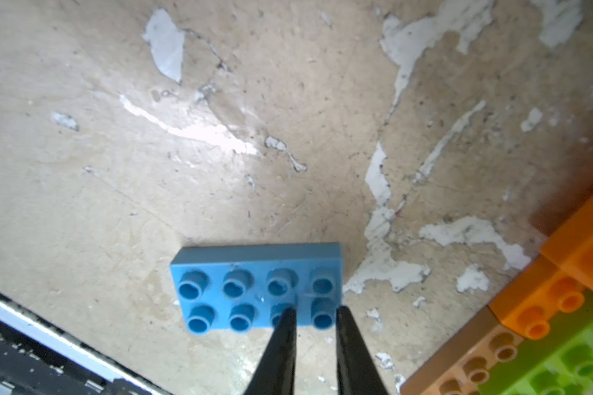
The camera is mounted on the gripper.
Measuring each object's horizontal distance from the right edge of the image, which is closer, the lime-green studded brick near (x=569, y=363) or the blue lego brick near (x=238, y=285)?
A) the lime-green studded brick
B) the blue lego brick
A) the lime-green studded brick
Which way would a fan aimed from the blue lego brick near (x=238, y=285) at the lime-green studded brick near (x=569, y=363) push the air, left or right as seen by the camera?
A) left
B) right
B) right
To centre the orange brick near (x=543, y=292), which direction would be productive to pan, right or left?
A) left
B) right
B) right
